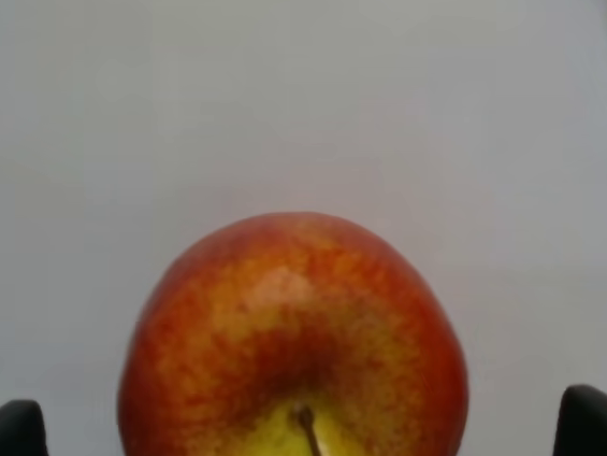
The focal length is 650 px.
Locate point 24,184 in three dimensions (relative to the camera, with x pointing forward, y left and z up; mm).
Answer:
(185, 79, 12)

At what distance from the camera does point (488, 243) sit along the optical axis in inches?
7.40

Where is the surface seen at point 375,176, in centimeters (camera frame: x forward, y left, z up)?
(18.2, -2.0, 1.4)

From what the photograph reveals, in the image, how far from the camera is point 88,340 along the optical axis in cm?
19.6

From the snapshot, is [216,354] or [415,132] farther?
[415,132]

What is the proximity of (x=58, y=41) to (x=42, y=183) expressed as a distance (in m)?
0.039

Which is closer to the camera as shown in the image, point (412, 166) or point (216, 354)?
point (216, 354)

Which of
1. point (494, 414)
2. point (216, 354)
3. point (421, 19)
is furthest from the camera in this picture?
point (494, 414)

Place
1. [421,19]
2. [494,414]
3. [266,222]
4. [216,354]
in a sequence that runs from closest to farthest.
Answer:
[216,354]
[266,222]
[421,19]
[494,414]

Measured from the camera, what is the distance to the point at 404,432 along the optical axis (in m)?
0.130

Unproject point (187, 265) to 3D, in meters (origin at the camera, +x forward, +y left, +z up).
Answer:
(0.142, 0.025, -0.008)

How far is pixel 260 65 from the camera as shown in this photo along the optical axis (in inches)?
6.91

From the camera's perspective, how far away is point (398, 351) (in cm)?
12.9

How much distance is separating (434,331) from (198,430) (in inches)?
2.01

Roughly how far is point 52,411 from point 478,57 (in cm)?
16.3

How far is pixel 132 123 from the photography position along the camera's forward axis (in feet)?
0.590

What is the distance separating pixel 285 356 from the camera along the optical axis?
126 millimetres

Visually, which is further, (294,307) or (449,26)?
(449,26)

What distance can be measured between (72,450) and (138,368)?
0.318 ft

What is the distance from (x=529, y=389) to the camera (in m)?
0.199

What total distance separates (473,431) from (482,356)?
25 millimetres

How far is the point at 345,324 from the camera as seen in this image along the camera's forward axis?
0.127 m

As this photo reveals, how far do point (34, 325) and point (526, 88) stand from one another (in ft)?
0.510
